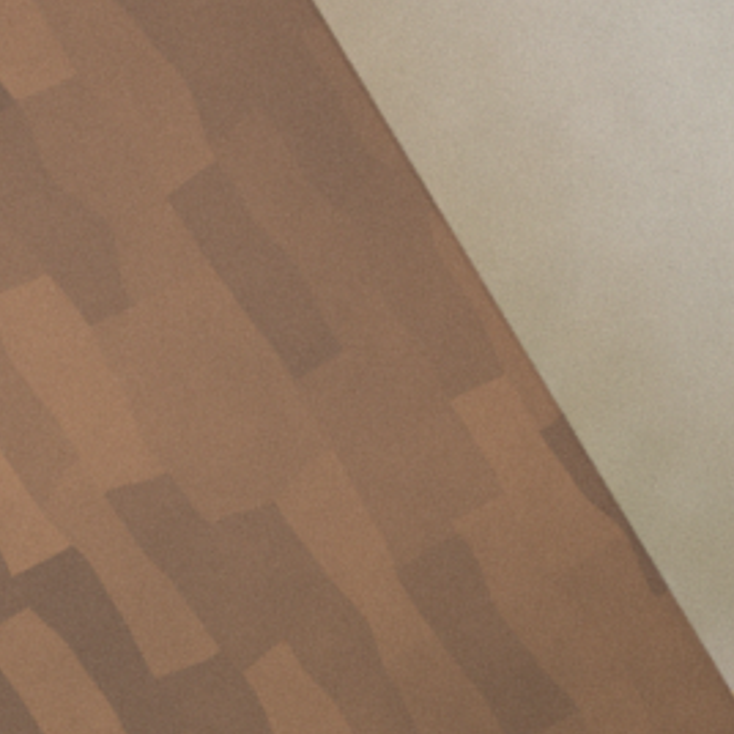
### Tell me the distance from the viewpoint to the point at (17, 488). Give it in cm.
19.1 centimetres

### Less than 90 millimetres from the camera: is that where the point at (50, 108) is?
No

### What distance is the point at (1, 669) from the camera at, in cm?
19.3 centimetres

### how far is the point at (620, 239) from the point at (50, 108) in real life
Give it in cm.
28.5 centimetres

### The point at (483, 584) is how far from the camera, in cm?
21.1 centimetres

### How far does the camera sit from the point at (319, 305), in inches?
7.9 inches

